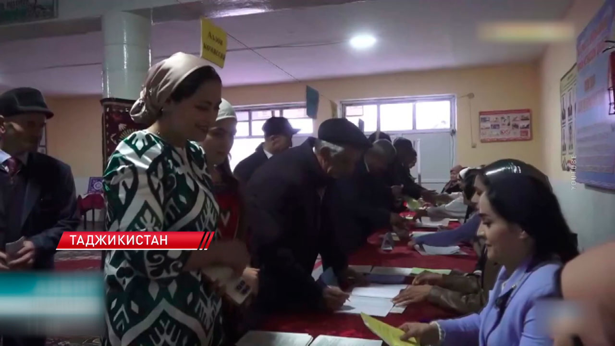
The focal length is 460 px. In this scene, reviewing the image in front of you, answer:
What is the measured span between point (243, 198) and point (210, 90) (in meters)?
0.47

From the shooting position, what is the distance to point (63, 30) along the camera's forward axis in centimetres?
284

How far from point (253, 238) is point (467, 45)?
14.8 feet

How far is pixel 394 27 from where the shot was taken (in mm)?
4312

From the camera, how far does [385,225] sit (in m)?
2.56

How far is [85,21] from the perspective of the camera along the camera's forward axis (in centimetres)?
268

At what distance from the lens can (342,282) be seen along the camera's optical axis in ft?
5.46

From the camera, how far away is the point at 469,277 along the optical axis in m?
1.53

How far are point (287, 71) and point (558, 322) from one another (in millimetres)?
6240

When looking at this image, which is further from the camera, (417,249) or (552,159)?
(552,159)

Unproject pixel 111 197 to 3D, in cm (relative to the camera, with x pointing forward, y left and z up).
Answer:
(77, 33, -4)

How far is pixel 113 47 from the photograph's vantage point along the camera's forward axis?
2.49m

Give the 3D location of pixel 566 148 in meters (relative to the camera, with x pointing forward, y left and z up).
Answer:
(3.83, -2.18, 0.20)

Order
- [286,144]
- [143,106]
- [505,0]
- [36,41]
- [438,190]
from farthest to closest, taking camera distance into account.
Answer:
[438,190], [36,41], [505,0], [286,144], [143,106]

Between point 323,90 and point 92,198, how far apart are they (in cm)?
456

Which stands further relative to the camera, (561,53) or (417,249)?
(561,53)

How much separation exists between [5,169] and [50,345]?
1402mm

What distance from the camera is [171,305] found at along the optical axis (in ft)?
2.70

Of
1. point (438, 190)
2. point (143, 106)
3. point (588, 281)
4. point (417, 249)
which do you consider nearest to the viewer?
point (588, 281)

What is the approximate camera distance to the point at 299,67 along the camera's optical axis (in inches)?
238

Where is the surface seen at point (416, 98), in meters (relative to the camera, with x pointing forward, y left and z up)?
(6.66, -1.59, 1.09)

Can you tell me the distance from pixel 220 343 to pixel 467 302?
76 cm

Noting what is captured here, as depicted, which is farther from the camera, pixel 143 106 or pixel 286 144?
pixel 286 144
